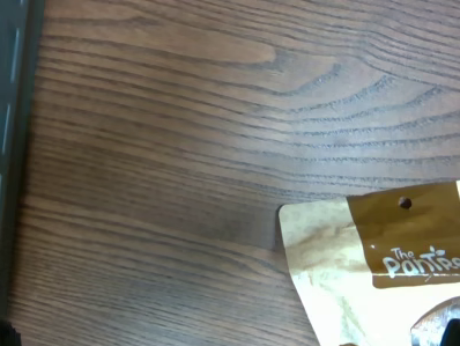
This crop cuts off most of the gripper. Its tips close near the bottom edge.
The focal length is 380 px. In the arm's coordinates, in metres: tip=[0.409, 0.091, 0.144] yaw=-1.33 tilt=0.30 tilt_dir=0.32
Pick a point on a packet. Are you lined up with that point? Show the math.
Packet: at (408, 256)
Going straight down, the gripper lands at: (225, 225)
Error right in the image ≈ 0.105 m
Error up in the image ≈ -0.010 m
Image right, in the arm's axes = (cos(yaw), sin(yaw)) = (cos(-1.33), sin(-1.33)) = (0.238, -0.971)
Image up, in the arm's axes = (-sin(yaw), cos(yaw)) = (0.971, 0.238)
Move = error right × image right + error up × image up = 0.105 × (0.238, -0.971) + (-0.010) × (0.971, 0.238) = (0.015, -0.104) m
Target = tip + move = (0.409, 0.091) + (0.015, -0.104) = (0.424, -0.013) m
Distance to move = √(0.015² + (-0.104)²) = 0.105 m
Lined up (within 0.02 m)? 0.105 ≥ 0.02, so no
